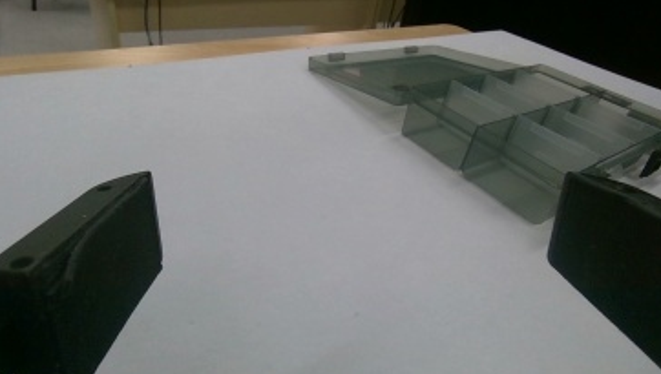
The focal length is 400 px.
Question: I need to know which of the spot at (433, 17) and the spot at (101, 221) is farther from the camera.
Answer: The spot at (433, 17).

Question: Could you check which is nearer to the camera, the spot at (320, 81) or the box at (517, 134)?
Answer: The box at (517, 134).

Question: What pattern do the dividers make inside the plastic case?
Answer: A grid of rectangular compartments

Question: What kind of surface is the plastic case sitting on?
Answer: It is sitting on a plain white surface with a wood-coloured edge.

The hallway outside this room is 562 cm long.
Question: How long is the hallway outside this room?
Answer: 562 cm

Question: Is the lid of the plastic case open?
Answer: Yes, it's open.

